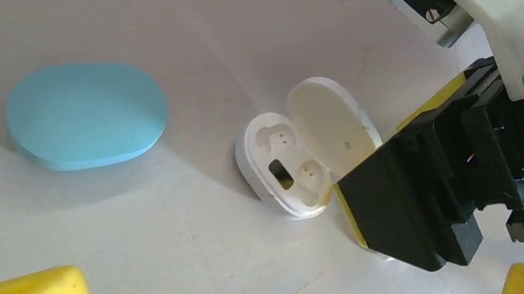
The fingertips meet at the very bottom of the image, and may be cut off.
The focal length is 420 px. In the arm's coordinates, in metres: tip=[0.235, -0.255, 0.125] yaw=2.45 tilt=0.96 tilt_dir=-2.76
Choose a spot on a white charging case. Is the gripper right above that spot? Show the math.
White charging case: pixel (286, 156)
Spot straight below the gripper: (155, 287)
Gap right in the picture: about 0.060 m
Gap up in the picture: about 0.065 m
Picture right, in the arm's axes = (cos(yaw), sin(yaw)) = (cos(2.45), sin(2.45)) = (-0.770, 0.638)
Picture up, in the arm's axes = (-sin(yaw), cos(yaw)) = (-0.638, -0.770)
Move = gap right * picture right + gap up * picture up = 0.060 * (-0.770, 0.638) + 0.065 * (-0.638, -0.770) = (-0.088, -0.012) m
Goal = tip + move = (0.235, -0.255) + (-0.088, -0.012) = (0.147, -0.267) m
Length of the move = sqrt((-0.088)^2 + (-0.012)^2) = 0.089 m
Lined up (within 0.02 m)? 0.089 >= 0.02, so no
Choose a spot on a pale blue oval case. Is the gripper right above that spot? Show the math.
Pale blue oval case: pixel (92, 114)
Spot straight below the gripper: (155, 287)
Gap right in the picture: about -0.039 m
Gap up in the picture: about 0.064 m
Picture right, in the arm's axes = (cos(yaw), sin(yaw)) = (cos(2.45), sin(2.45)) = (-0.770, 0.638)
Picture up, in the arm's axes = (-sin(yaw), cos(yaw)) = (-0.638, -0.770)
Move = gap right * picture right + gap up * picture up = -0.039 * (-0.770, 0.638) + 0.064 * (-0.638, -0.770) = (-0.011, -0.074) m
Goal = tip + move = (0.235, -0.255) + (-0.011, -0.074) = (0.224, -0.329) m
Length of the move = sqrt((-0.011)^2 + (-0.074)^2) = 0.075 m
Lined up (within 0.02 m)? 0.075 >= 0.02, so no
